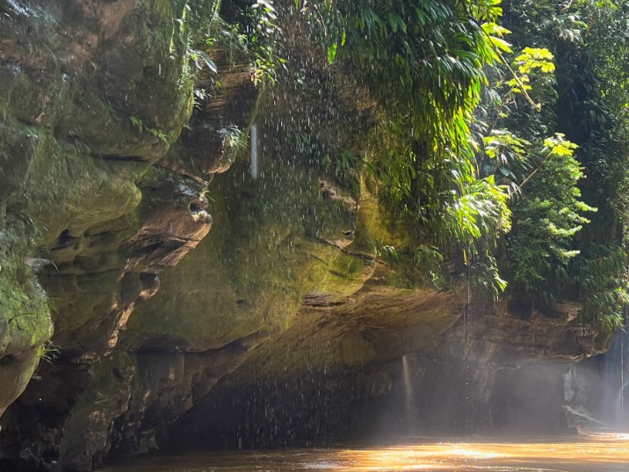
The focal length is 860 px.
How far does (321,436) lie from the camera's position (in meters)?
15.8

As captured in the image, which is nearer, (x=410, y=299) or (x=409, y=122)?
(x=409, y=122)

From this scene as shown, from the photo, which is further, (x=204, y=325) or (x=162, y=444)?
(x=162, y=444)

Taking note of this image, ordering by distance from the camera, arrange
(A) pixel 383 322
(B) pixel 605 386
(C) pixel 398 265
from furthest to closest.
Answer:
1. (B) pixel 605 386
2. (A) pixel 383 322
3. (C) pixel 398 265

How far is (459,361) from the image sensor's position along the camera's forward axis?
19.0m

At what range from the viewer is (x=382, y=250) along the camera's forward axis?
12256mm

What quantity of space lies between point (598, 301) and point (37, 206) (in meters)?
14.6

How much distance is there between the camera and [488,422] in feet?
66.6

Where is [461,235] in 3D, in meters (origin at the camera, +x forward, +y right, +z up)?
(12.72, 2.20, 0.01)

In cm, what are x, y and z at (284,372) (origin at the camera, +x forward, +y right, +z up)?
(1473, -50, -232)

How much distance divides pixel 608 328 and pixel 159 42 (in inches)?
592

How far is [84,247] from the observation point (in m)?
7.53

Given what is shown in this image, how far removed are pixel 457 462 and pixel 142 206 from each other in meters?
4.85

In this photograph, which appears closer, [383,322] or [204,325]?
[204,325]

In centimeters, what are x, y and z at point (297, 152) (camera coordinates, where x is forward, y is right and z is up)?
(1037, -18, 97)

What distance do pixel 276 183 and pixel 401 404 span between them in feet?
31.0

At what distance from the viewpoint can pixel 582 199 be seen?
60.2 ft

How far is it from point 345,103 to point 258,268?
230cm

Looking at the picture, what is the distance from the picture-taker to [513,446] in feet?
46.4

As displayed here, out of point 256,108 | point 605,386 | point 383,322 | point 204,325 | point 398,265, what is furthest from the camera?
point 605,386

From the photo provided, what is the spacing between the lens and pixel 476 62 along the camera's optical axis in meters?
11.0

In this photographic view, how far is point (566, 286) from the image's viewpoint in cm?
1789

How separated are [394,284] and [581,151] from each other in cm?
752
